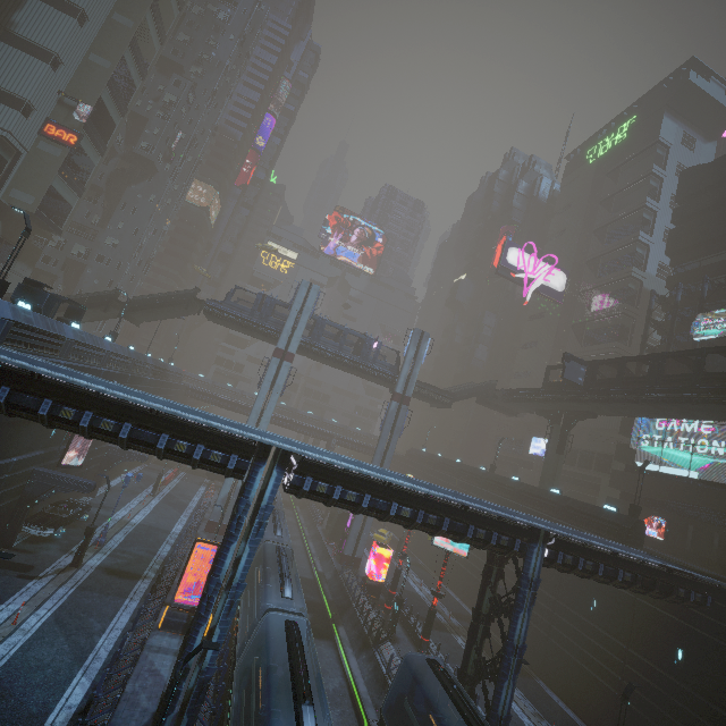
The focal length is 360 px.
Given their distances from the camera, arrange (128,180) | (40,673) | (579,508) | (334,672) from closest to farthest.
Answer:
(40,673)
(334,672)
(579,508)
(128,180)

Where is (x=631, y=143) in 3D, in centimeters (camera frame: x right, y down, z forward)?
(4633, -3791, 6269)

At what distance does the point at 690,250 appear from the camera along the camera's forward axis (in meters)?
41.9

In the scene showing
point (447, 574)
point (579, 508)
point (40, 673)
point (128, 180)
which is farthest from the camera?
point (128, 180)

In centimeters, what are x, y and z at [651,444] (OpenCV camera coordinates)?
(2958, 831, 3719)

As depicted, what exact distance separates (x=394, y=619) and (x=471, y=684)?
1013cm

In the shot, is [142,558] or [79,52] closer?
[142,558]

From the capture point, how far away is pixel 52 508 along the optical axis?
26.3 meters

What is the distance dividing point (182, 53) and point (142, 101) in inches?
472

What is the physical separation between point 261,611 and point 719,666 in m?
24.9

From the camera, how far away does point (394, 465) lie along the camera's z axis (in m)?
68.6

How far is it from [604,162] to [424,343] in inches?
2239

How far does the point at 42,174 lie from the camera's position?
38312mm

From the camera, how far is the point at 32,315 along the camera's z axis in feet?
62.6

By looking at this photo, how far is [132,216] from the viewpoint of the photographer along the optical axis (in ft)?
184

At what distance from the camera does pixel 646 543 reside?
114ft

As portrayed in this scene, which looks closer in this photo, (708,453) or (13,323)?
(13,323)

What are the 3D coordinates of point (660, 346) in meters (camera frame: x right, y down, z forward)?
(33.89, -1.87, 41.31)

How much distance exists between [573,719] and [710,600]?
1273 cm

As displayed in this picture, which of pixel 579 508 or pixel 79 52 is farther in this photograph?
pixel 79 52

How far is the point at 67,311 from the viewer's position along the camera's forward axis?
2758cm

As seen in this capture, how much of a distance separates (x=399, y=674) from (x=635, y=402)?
90.4 feet

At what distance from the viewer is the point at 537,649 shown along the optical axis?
29.8 metres
